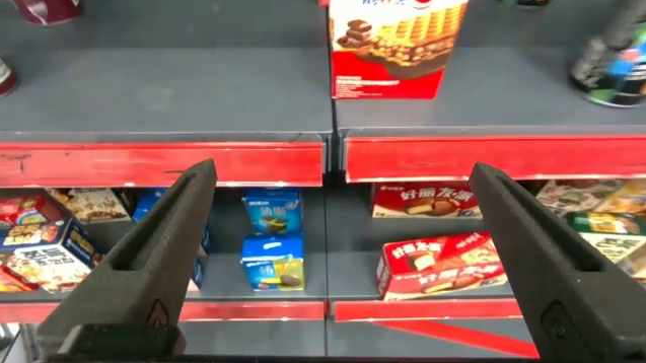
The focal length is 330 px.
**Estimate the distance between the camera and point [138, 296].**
about 6.9 centimeters

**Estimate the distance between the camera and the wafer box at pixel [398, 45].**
about 26.0 centimeters

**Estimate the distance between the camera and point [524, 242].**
about 9.1 centimeters

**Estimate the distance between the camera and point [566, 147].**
about 27.6 centimeters

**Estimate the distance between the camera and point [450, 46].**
about 25.8 centimeters

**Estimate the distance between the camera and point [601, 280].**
about 7.3 centimeters

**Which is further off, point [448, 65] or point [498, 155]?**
point [448, 65]

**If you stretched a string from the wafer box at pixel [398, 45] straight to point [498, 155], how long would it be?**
about 12.5 centimeters

